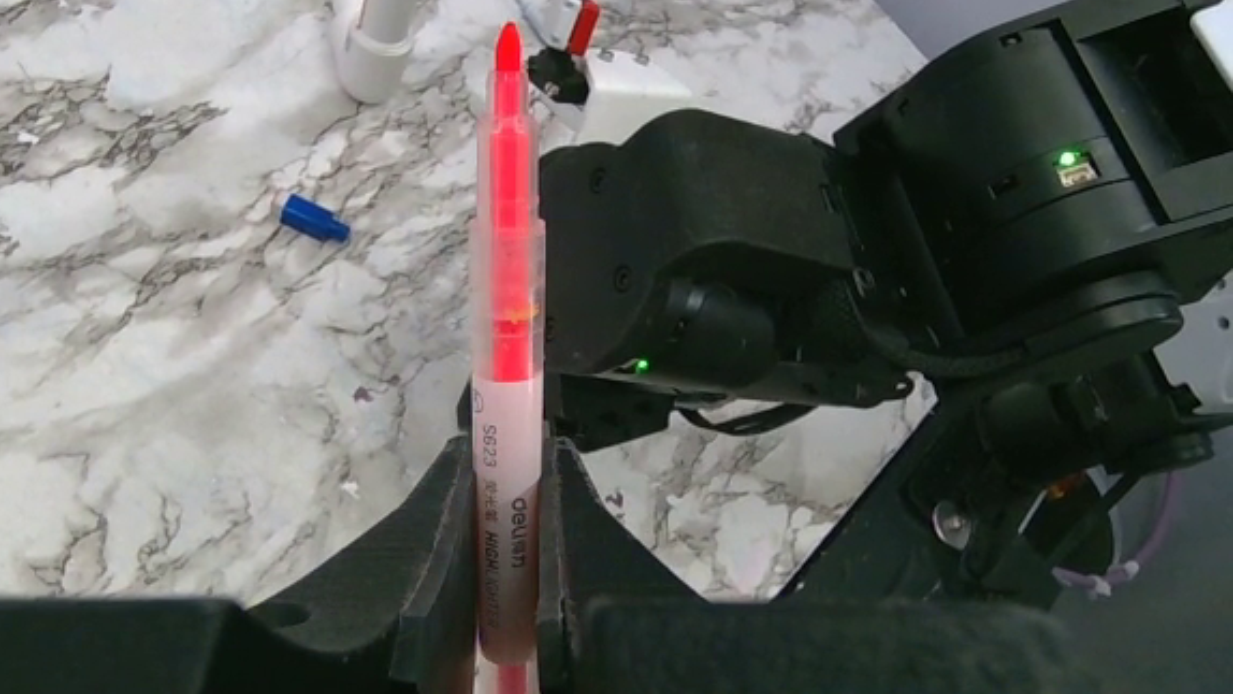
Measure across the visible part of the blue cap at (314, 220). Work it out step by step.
True span ≈ 3.5 cm
Endpoints: (282, 206), (349, 236)
Apparent span = √((349 - 282)² + (236 - 206)²) = 73 px
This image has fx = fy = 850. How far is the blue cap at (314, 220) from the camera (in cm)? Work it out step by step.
Distance = focal length × true span / apparent span = 850 × 3.5 / 73 = 40.8 cm
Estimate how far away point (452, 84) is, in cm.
50.2
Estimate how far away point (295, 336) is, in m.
0.40
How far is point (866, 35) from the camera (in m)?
0.70
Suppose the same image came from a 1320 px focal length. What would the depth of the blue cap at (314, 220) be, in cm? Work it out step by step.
Distance = focal length × true span / apparent span = 1320 × 3.5 / 73 = 63.3 cm
